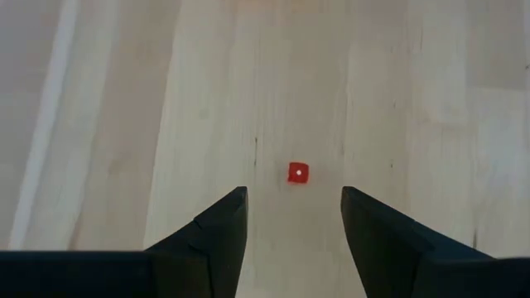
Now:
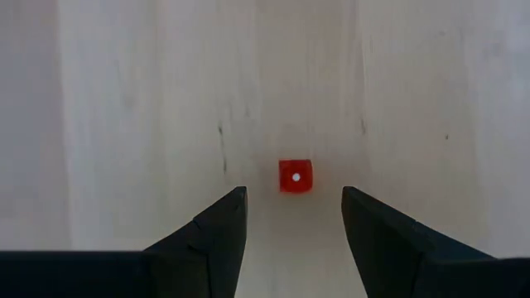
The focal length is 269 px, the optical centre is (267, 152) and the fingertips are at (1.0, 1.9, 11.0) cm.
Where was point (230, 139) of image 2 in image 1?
[261, 145]
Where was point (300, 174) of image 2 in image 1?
[301, 171]
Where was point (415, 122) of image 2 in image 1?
[374, 152]
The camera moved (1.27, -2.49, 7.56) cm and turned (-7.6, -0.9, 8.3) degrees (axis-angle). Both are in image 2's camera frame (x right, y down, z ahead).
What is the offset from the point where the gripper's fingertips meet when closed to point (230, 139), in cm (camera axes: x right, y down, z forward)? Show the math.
In image 1: (261, 145)
Lens distortion: small
Corrected for the turn = (261, 145) rotated by (7.6, 0.9, -8.3) degrees = (262, 110)
Shift in x = 262 − 230 = 32 px
Pixels from centre = 262 − 267 = -5 px
Depth = (focal length × move right − pixels from centre × move ahead) ÷ shift = (269 × 1.27 − (-5) × 7.56) ÷ 32 = (341.63 − (-37.8)) ÷ 32 = 379.43 ÷ 32 = 11.9 cm
Right of the camera = (x − centre x) × depth ÷ focal length = (230 − 267) × 11.9 ÷ 269 = -1.6 cm
Down from the camera = (y − centre y) × depth ÷ focal length = (139 − 152) × 11.9 ÷ 269 = -0.6 cm
From the fingertips = (right, down, depth) − fingertips = (-1.6, -0.6, 11.9) − (1.0, 1.9, 11.0) = (-2.6, -2.5, 0.9) cm
If I closed now, would that point be between the fingertips? no
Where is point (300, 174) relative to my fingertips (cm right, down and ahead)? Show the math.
In image 1: (301, 171)
Lens distortion: small
Corrected for the turn = (301, 171) rotated by (7.6, 0.9, -8.3) degrees = (305, 130)
Shift in y = 130 − 174 = -44 px
Pixels from centre = 130 − 152 = -22 px
Depth = (focal length × move down − pixels from centre × move ahead) ÷ shift = (269 × (-2.49) − (-22) × 7.56) ÷ (-44) = (-669.81 − (-166.32)) ÷ (-44) = -503.49 ÷ (-44) = 11.4 cm
Right of the camera = (x − centre x) × depth ÷ focal length = (300 − 267) × 11.4 ÷ 269 = 1.4 cm
Down from the camera = (y − centre y) × depth ÷ focal length = (174 − 152) × 11.4 ÷ 269 = 0.9 cm
From the fingertips = (right, down, depth) − fingertips = (1.4, 0.9, 11.4) − (1.0, 1.9, 11.0) = (0.4, -1.0, 0.4) cm
If I closed now, would that point be between the fingertips? maybe
